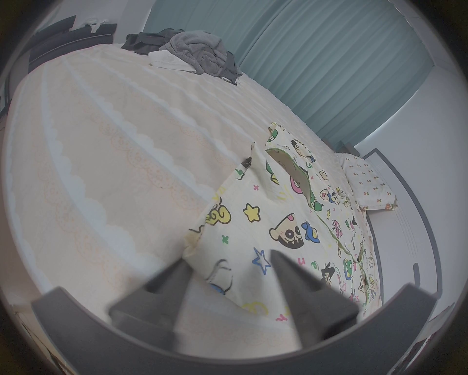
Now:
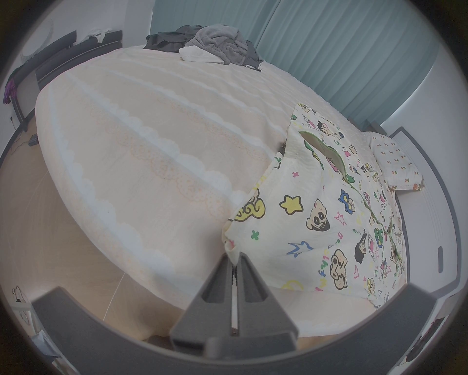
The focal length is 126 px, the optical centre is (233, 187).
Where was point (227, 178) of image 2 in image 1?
[131, 236]
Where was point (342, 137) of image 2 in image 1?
[313, 161]
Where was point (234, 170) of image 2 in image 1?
[143, 222]
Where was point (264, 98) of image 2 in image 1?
[226, 115]
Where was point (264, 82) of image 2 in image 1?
[235, 96]
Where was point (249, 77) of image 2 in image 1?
[219, 90]
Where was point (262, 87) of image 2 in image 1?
[230, 102]
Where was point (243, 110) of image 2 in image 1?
[189, 130]
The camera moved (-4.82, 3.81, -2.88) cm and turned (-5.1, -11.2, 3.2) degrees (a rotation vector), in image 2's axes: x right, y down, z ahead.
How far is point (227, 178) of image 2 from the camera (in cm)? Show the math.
Same point in image 1: (131, 236)
Lens distortion: too large to triangulate
Depth ≈ 11.3 cm
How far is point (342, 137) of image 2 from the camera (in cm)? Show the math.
Same point in image 1: (313, 161)
Lens distortion: too large to triangulate
Depth ≈ 28.9 cm
